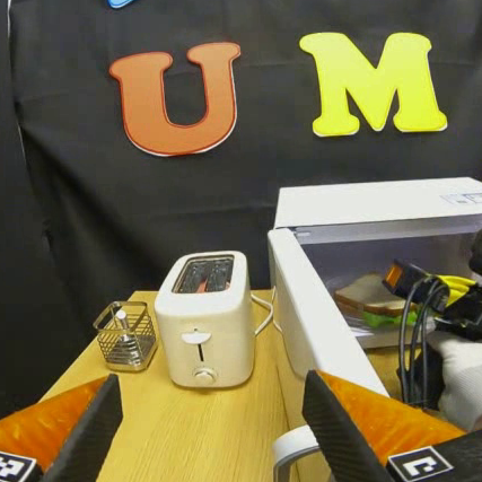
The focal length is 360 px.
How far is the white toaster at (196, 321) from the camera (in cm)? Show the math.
Real size: about 12.5 cm
Endpoints: (157, 325), (252, 316)
Size in pixels = sqrt((252 - 157)^2 + (325 - 316)^2) = 95 px
Distance from the camera = focal length * real size / size in pixels = 360 * 12.5 / 95 = 47.4 cm
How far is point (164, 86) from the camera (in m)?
0.779
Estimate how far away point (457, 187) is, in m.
0.548
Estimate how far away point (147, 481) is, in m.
0.314
